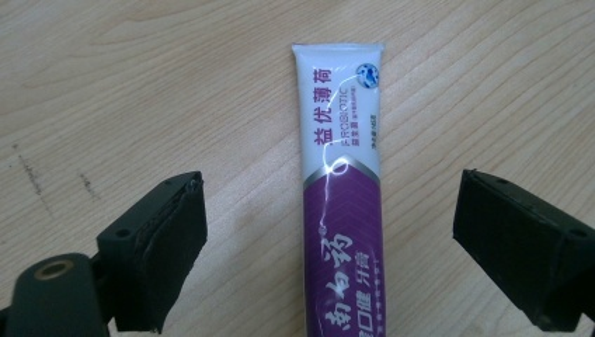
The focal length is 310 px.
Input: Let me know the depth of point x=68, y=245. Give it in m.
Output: 0.144
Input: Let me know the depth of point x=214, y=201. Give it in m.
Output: 0.148
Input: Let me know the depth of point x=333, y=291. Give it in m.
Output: 0.121
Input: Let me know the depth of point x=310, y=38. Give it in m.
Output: 0.163
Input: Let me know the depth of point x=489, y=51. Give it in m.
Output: 0.163
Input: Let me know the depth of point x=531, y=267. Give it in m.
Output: 0.070
